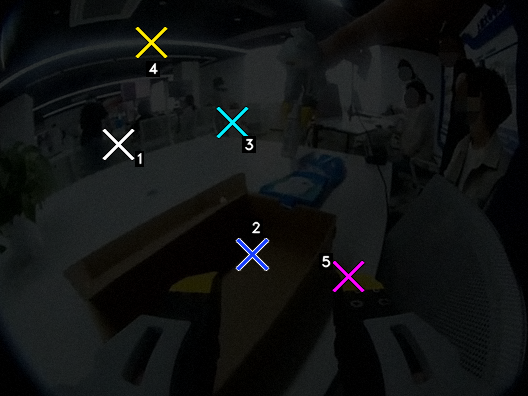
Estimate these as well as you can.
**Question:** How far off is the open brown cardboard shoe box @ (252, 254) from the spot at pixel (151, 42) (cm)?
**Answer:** 499.6

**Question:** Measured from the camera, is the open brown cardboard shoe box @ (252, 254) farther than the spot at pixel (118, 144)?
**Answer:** Nope.

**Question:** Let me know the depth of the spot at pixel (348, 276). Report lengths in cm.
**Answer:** 9.6

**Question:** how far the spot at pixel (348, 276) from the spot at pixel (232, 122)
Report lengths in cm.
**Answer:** 447.2

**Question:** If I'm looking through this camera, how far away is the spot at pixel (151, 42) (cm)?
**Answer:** 280.5

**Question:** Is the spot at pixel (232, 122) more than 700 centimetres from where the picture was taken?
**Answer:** Nope.

